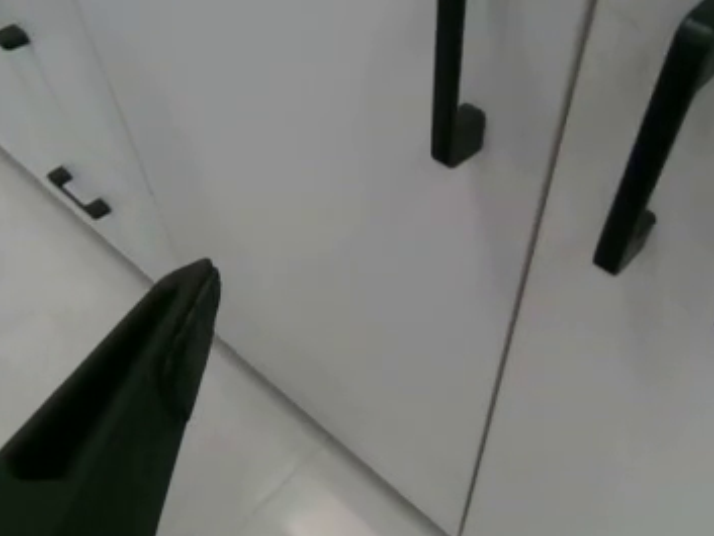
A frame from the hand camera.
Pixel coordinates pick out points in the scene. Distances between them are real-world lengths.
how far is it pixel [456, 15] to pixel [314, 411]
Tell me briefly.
Roughly 54.9 centimeters in a straight line.
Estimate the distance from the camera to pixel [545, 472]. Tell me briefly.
Depth: 41.0 centimeters.
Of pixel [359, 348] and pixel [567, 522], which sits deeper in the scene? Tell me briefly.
Pixel [359, 348].
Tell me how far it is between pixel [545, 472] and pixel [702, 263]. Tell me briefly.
Estimated: 22.6 centimeters.
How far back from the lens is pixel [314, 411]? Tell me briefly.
About 70.9 centimeters from the camera.
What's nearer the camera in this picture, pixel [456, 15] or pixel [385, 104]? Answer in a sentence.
Pixel [456, 15] is nearer.
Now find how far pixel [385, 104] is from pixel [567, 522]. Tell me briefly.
~30.5 centimeters
